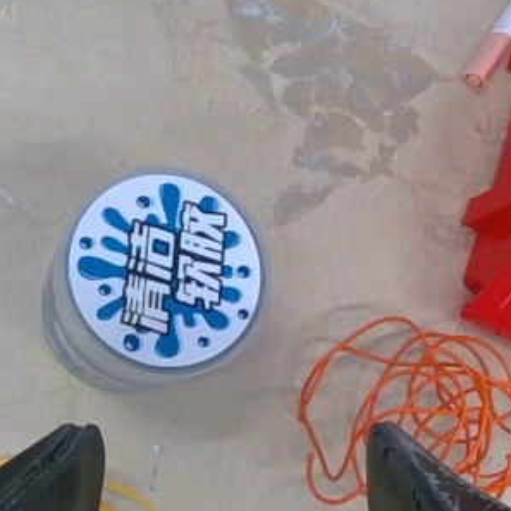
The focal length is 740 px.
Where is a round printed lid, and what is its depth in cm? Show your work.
Pixel: (166, 277)
Edge pixels: (69, 270), (262, 270)
Size in the image = 262 - 69 = 193 px
Real size ≈ 5.8 cm
Distance from the camera = focal length · real size / size in the image = 740 · 5.8 / 193 = 22.2 cm
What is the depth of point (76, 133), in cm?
28.7
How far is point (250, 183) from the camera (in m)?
0.311
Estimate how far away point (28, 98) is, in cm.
28.3
